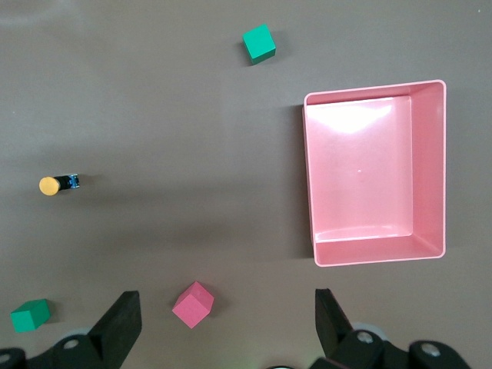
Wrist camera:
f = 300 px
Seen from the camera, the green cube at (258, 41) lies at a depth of 0.554 meters.
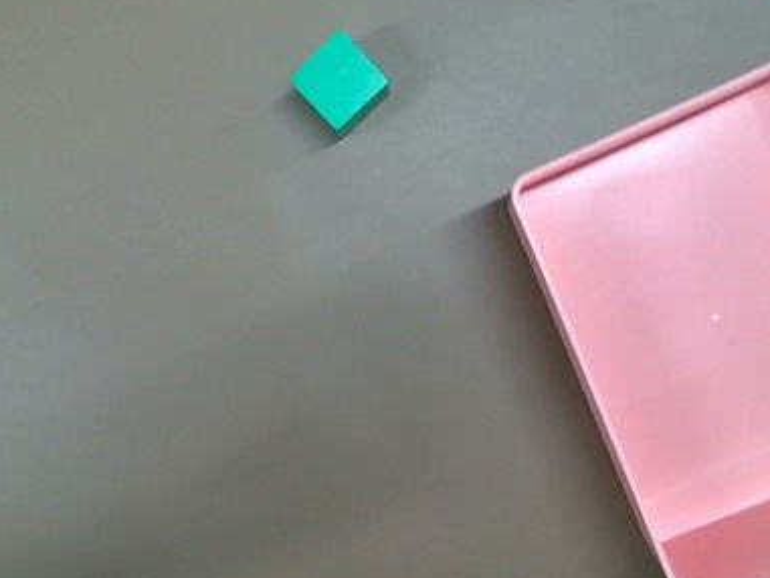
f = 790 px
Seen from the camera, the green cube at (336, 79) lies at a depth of 0.530 meters.
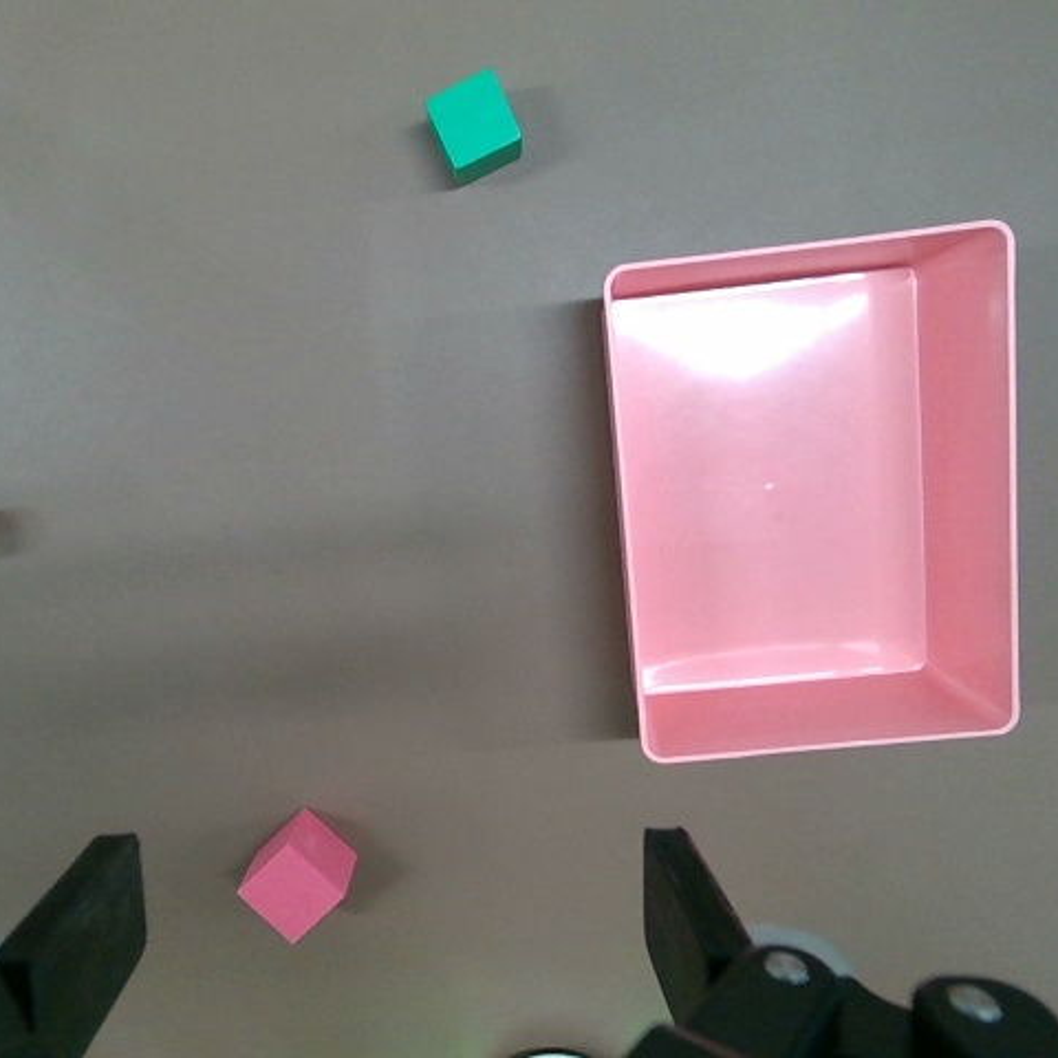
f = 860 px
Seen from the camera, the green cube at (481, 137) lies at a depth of 0.556 meters.
